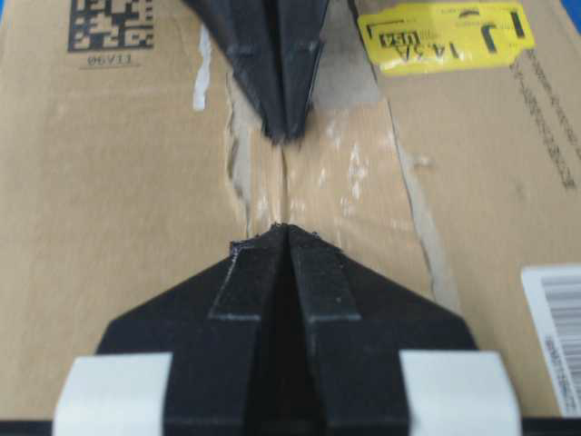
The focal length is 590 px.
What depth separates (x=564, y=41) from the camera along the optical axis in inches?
8.49

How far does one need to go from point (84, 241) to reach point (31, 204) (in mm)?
23

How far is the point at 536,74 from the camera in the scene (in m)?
0.208

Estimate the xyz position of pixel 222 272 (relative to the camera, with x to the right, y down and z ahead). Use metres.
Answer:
(-0.013, 0.010, 0.123)

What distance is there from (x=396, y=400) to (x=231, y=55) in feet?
0.384

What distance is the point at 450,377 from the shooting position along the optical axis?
0.265ft

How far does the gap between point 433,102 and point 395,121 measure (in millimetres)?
16

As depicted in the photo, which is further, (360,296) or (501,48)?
(501,48)

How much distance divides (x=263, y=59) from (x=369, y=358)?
0.350 feet

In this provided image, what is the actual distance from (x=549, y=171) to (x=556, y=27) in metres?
0.066

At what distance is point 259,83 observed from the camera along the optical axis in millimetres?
169

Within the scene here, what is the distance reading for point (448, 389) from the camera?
3.13 inches

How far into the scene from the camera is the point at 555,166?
0.619ft

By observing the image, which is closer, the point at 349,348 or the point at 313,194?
the point at 349,348

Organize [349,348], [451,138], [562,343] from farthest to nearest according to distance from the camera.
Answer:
[451,138] > [562,343] > [349,348]

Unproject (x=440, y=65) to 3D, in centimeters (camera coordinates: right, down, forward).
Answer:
(5.4, -5.6, 20.7)

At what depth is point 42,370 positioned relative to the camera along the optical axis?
15.7cm

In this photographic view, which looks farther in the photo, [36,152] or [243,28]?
[36,152]

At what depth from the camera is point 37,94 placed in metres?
0.205

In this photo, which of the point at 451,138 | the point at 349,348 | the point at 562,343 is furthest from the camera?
the point at 451,138

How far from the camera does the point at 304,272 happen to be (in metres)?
0.120

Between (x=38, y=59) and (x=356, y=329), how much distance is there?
172mm

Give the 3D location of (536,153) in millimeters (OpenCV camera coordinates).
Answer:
(81, -24, 191)
